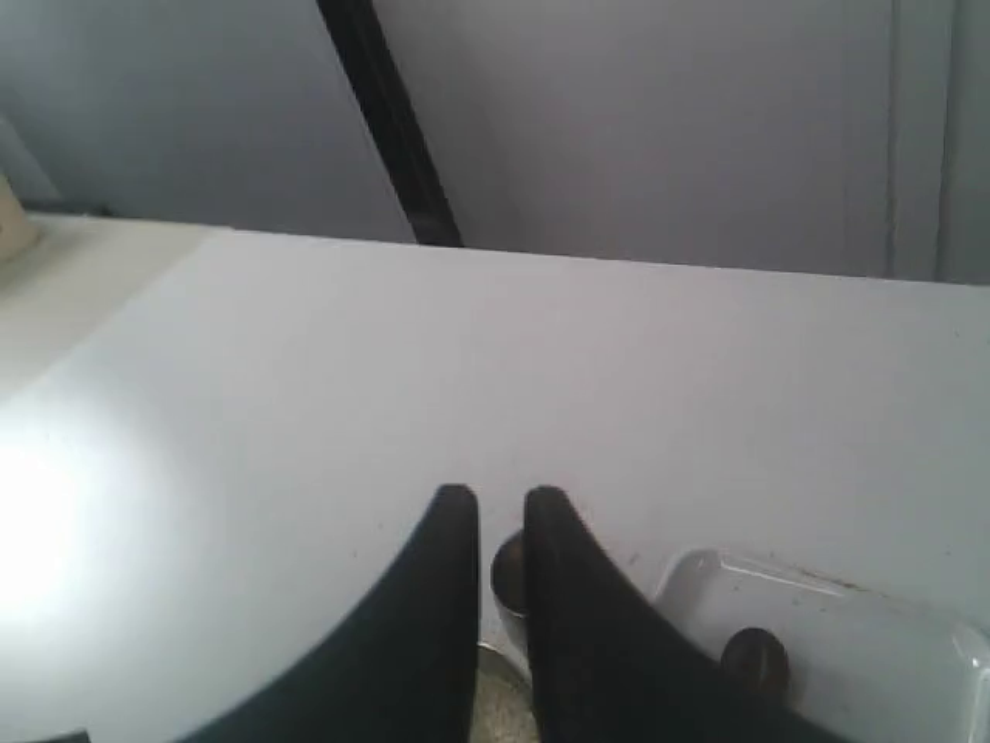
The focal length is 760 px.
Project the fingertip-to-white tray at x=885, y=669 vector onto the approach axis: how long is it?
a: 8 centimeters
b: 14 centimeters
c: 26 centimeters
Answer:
c
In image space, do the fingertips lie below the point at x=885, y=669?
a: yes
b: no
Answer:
b
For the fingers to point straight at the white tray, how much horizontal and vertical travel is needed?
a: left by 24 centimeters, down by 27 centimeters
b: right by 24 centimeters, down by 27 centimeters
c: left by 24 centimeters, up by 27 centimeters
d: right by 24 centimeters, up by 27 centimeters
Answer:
b
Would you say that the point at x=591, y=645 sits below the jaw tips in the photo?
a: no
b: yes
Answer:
b
